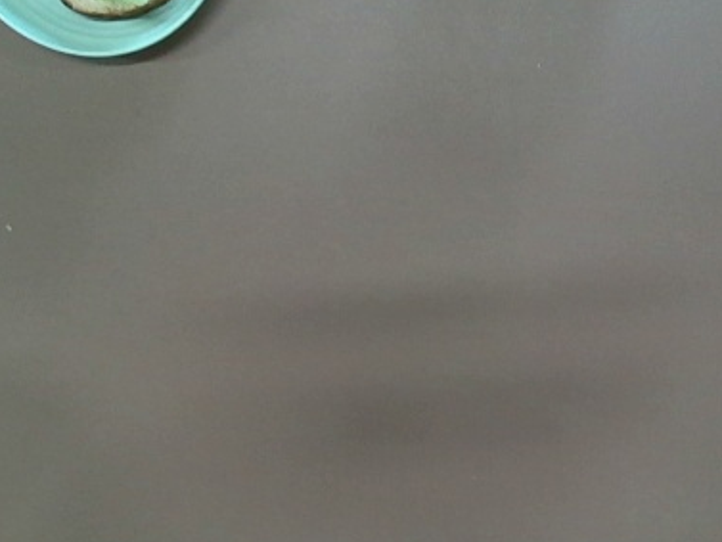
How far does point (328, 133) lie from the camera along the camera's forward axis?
21.57 inches

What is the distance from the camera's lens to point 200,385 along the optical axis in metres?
0.60

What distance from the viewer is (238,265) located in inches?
22.69

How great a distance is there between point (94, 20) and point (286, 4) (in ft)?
0.44

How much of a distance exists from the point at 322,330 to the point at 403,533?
0.601 feet

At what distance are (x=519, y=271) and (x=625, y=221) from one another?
0.279 feet

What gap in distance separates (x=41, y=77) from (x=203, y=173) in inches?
5.36

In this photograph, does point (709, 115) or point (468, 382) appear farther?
point (468, 382)

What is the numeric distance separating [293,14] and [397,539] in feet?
1.36

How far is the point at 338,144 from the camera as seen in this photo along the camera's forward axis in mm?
548

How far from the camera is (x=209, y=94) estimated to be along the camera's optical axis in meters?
0.56

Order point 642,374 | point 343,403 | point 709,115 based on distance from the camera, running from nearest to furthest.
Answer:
1. point 709,115
2. point 642,374
3. point 343,403

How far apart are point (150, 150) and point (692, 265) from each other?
41.1 cm

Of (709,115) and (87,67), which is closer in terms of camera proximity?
(709,115)

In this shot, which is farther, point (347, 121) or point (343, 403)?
point (343, 403)

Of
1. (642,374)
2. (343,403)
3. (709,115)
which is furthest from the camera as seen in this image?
(343,403)

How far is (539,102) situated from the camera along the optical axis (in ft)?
1.72

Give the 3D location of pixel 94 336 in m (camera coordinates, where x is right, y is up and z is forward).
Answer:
(-0.208, -0.052, 0.604)

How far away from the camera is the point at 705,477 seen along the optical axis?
55.9 cm

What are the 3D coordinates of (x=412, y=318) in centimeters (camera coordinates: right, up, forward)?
(4.0, -3.7, 56.6)

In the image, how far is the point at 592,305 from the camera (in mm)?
545

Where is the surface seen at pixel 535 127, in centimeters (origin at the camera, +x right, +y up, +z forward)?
(12.5, 10.3, 52.6)

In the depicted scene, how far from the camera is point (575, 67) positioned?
51.5 cm
